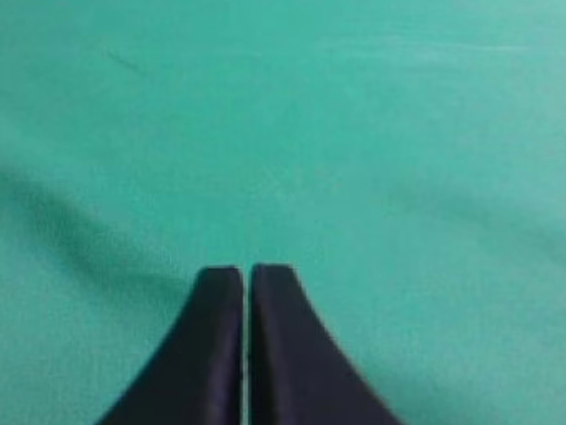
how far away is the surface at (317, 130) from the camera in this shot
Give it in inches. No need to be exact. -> 12 inches
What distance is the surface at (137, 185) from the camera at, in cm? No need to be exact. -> 29 centimetres
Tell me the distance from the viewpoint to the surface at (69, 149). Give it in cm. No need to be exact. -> 29 centimetres
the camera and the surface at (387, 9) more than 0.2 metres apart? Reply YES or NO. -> YES
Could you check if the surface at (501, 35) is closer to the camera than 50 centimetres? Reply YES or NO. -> YES
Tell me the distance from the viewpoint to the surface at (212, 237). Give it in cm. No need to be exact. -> 28 centimetres
